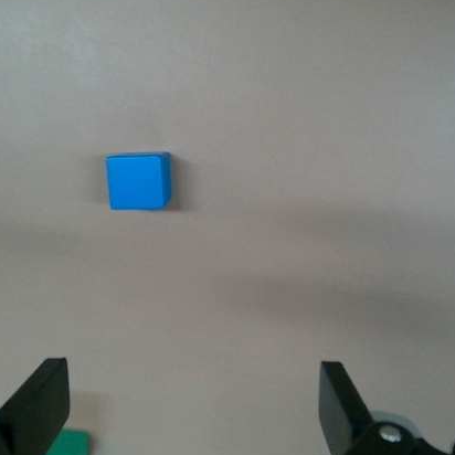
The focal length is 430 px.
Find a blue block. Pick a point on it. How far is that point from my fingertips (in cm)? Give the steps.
Where the fingertips would meet: at (198, 371), depth ≈ 16.4 cm
Blue block: at (137, 176), depth ≈ 38.2 cm
Ahead = object depth - fingertip depth = 38.2 - 16.4 = 21.8 cm
Right of the fingertips ≈ -6.9 cm
Down from the fingertips ≈ -9.5 cm
Straight-line distance = √(ahead² + right² + down²) = √(21.8² + (-6.9)² + (-9.5)²) = 24.8 cm
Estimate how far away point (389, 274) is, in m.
0.448
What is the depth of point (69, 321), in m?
0.470
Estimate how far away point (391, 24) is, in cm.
39.5
